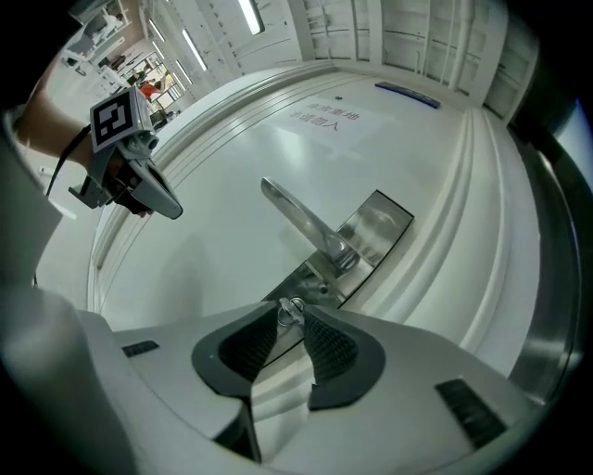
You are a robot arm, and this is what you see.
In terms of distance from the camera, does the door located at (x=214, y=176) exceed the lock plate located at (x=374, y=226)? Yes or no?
yes
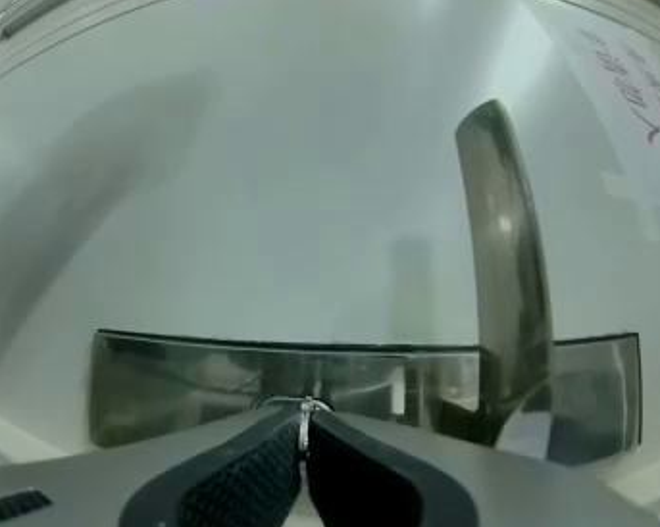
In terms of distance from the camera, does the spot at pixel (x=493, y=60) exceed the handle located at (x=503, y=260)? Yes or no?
yes
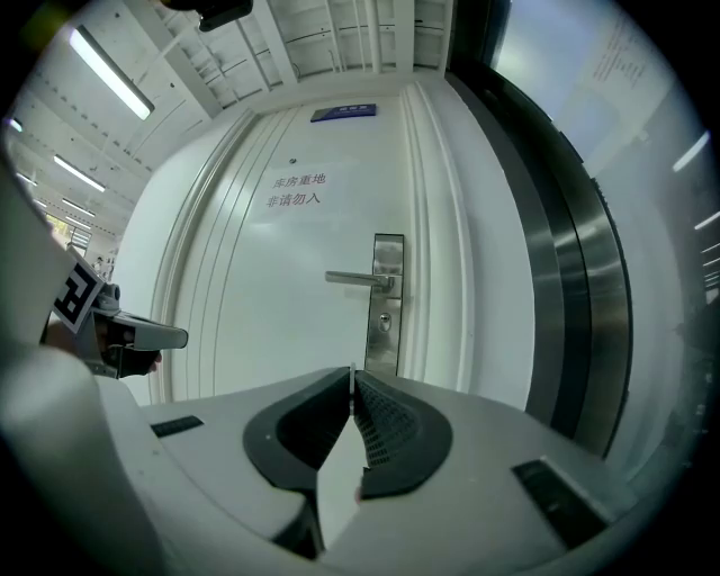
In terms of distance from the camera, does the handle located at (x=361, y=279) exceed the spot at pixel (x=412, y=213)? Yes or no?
no
